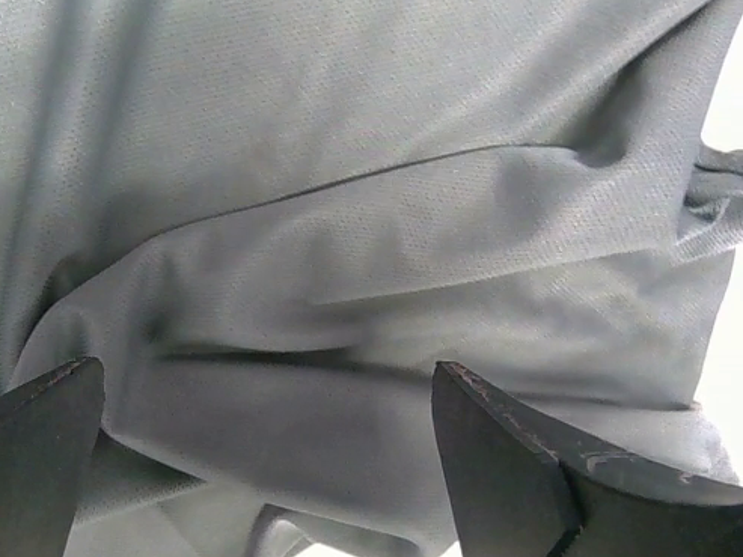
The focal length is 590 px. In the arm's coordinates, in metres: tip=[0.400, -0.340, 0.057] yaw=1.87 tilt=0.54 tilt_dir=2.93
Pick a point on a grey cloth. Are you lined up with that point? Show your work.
Grey cloth: at (272, 176)
Where the gripper would land: (236, 316)
Error right in the picture: about 0.013 m
Error up in the picture: about 0.041 m
Picture right, in the arm's axes = (cos(yaw), sin(yaw)) = (cos(1.87), sin(1.87)) = (-0.295, 0.956)
Picture up, in the arm's axes = (-sin(yaw), cos(yaw)) = (-0.956, -0.295)
Move = error right * picture right + error up * picture up = 0.013 * (-0.295, 0.956) + 0.041 * (-0.956, -0.295) = (-0.043, 0.000) m
Target = tip + move = (0.400, -0.340) + (-0.043, 0.000) = (0.357, -0.340) m
Length of the move = sqrt((-0.043)^2 + 0.000^2) = 0.043 m
Lined up (within 0.02 m)? 0.043 >= 0.02, so no
